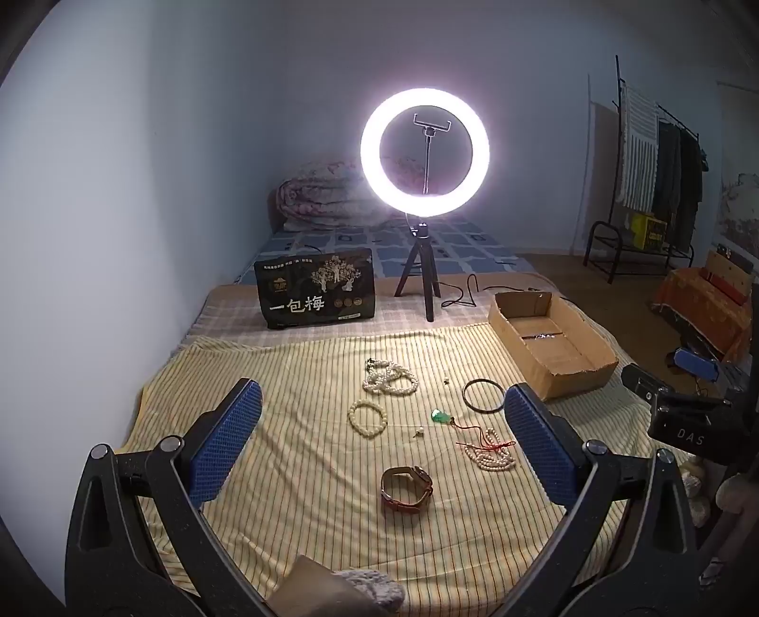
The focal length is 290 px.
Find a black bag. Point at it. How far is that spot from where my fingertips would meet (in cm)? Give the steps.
Where the fingertips would meet: at (379, 376), depth: about 13.1 cm
Black bag: at (317, 290), depth: about 57.8 cm
Forward = object depth - fingertip depth = 57.8 - 13.1 = 44.7 cm
Right of the fingertips: about -12.6 cm
Down from the fingertips: about -5.4 cm
Distance = sqrt(forward^2 + right^2 + down^2) = sqrt(44.7^2 + (-12.6)^2 + (-5.4)^2) = 46.8 cm
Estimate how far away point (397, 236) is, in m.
1.221
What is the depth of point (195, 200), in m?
0.593
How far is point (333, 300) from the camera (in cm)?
59.1
